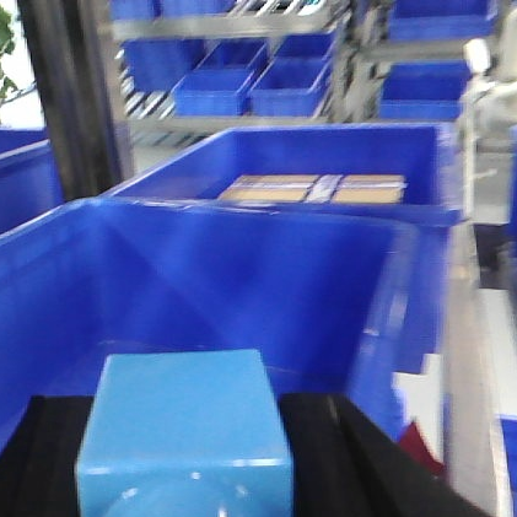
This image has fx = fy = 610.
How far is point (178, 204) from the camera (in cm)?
58.5
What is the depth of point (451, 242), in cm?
54.2
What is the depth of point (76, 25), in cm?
73.8
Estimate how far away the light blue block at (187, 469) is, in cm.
8.5
